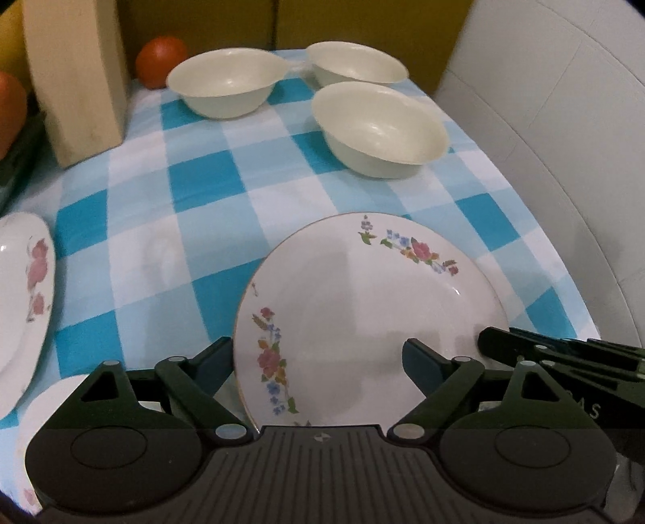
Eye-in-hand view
Input: Estimate depth: pixel 250,179. Use centimetres. Round it.
Output: 22cm.
Input: Give the range difference of pixel 140,281 relative to pixel 132,362. Use centimetres. Round it.
Output: 2cm.
Input: Tell me the distance from the viewpoint to pixel 381,355. Use centimetres. Round it.
Output: 16cm.
Input: If I'm looking through this camera, how far away is pixel 128,338, in centimetres? Round it.
Output: 15cm.
Input: closer one? pixel 122,321 / pixel 308,50
Output: Pixel 122,321.
Input: How far would I have to move to get from pixel 250,179 to pixel 128,338 in a straight line, in centimetres? Round it.
Output: 15cm.
Input: What distance is there between pixel 122,321 and pixel 381,355, in centimetres? Round it.
Output: 16cm.
Input: how far away is pixel 308,50 from pixel 140,281
Use centimetres. Round it.
Output: 29cm.
